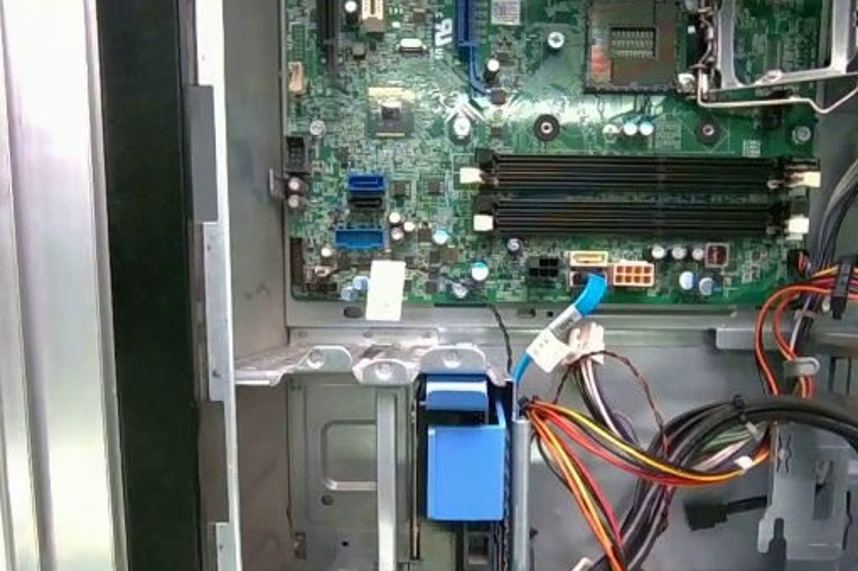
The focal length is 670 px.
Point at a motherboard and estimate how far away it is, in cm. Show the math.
Position in the image: (498, 130)
Opposite edges: (285, 136), (811, 136)
Span in the image = 811 - 285 = 526 px
Physical span ≈ 24.0 cm
Depth = focal length × physical span / span in the image = 670 × 24.0 / 526 = 30.6 cm
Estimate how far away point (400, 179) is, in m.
0.306
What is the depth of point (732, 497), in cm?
33.9
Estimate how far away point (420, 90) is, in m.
0.302
